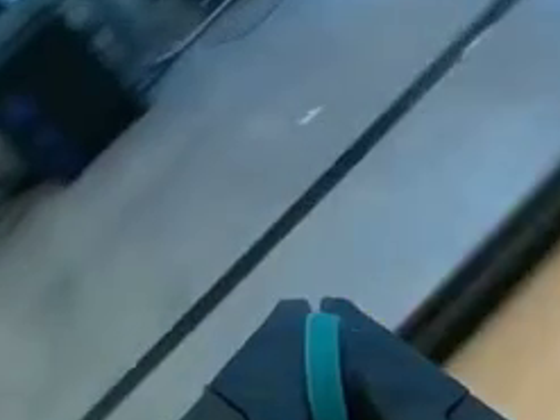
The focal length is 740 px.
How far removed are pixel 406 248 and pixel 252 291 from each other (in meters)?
0.37

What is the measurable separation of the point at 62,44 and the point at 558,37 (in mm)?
1501

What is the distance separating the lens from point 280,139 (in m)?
1.99

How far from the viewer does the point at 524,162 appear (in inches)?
58.57

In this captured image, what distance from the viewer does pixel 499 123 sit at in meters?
1.59

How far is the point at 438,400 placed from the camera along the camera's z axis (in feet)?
0.24

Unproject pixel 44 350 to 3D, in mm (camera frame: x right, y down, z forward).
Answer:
(-624, 371, 1918)

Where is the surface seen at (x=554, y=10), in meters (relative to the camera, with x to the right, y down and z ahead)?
(0.641, -0.468, 1.736)

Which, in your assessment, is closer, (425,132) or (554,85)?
(554,85)

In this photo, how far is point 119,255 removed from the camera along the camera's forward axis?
6.663ft

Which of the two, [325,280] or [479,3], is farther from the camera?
[479,3]

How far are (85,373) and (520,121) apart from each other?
1160 millimetres

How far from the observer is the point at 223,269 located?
1753 millimetres

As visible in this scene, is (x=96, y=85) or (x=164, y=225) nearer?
(x=164, y=225)

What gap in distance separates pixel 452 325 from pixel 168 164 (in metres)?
1.95

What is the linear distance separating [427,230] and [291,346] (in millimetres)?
1448

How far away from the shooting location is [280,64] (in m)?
2.26

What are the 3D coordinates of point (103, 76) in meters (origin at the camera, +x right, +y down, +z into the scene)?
(-0.596, -0.449, 2.442)

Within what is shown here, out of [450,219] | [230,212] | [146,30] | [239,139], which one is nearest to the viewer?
[450,219]

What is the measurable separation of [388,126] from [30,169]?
1343 mm

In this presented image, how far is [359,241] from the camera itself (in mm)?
1585

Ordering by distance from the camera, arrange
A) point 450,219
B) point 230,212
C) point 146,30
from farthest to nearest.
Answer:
point 146,30, point 230,212, point 450,219

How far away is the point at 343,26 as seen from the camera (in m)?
2.20
